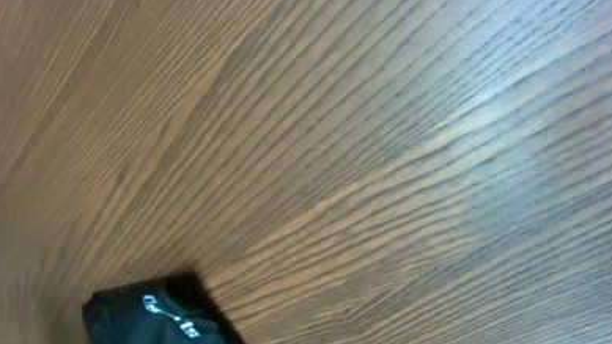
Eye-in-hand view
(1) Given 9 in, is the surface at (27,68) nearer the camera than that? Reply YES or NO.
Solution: NO
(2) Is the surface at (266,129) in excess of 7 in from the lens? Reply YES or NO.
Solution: YES
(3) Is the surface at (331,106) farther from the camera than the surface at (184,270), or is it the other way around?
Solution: the surface at (184,270)
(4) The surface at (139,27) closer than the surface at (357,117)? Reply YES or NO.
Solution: NO
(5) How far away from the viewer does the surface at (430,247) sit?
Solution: 12.2 in
